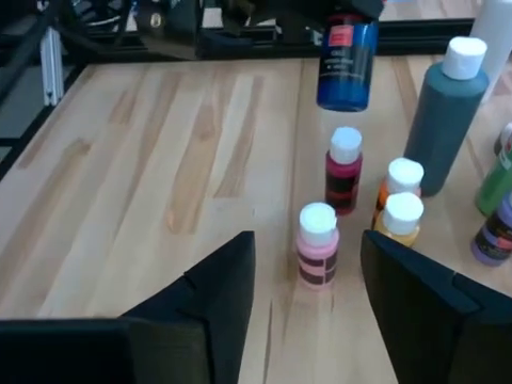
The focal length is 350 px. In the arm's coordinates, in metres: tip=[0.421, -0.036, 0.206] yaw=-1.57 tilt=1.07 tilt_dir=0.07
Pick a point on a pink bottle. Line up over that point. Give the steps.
Pink bottle: at (317, 244)
Spot straight below the gripper: below the picture
Offset right in the picture ≈ -0.001 m
Offset up in the picture ≈ 0.079 m
Picture right, in the arm's axes = (cos(yaw), sin(yaw)) = (cos(-1.57), sin(-1.57)) = (0.001, -1.000)
Picture up, in the arm's axes = (-sin(yaw), cos(yaw)) = (1.000, 0.001)
Move = offset right × picture right + offset up × picture up = -0.001 × (0.001, -1.000) + 0.079 × (1.000, 0.001) = (0.079, 0.001) m
New position = tip + move = (0.421, -0.036) + (0.079, 0.001) = (0.500, -0.035) m
Length of the move = √(0.079² + 0.001²) = 0.079 m
Lined up before the move (within 0.02 m)? 0.079 ≥ 0.02, so no
